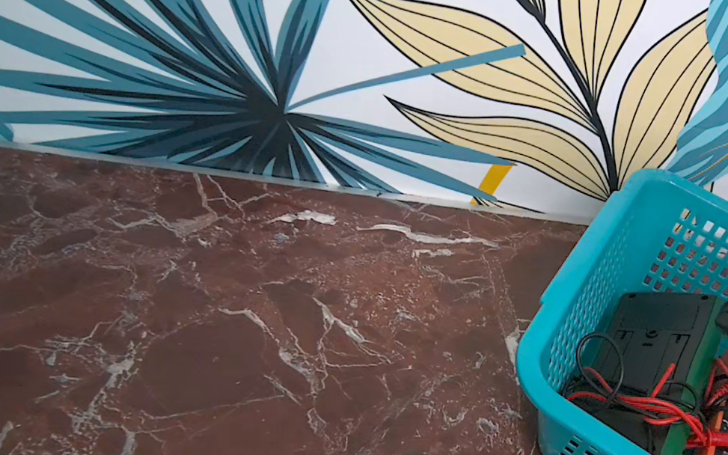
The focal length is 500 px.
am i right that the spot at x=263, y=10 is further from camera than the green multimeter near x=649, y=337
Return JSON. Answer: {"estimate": true}
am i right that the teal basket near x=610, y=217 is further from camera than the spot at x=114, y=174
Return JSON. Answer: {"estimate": false}
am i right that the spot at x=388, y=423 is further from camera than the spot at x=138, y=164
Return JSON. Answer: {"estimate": false}
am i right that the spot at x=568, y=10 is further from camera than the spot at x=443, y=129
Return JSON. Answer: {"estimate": false}
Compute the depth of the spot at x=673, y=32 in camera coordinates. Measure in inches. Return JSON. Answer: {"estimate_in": 16.0}
